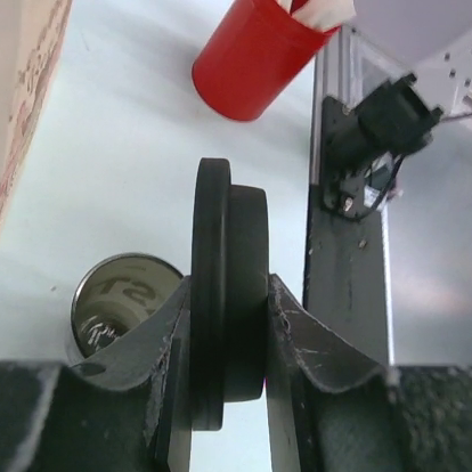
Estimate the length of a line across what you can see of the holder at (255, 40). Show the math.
Physical size ~ 9.7 cm
Opposite edges: (220, 23), (290, 80)
Apparent size = sqrt((290 - 220)**2 + (80 - 23)**2) = 90 px
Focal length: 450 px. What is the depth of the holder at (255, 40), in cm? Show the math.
Distance = focal length * physical size / apparent size = 450 * 9.7 / 90 = 48.5 cm
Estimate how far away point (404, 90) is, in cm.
49.0
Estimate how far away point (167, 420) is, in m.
0.076
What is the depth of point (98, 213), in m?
0.408
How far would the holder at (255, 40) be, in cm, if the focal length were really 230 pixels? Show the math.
Distance = focal length * physical size / apparent size = 230 * 9.7 / 90 = 24.8 cm
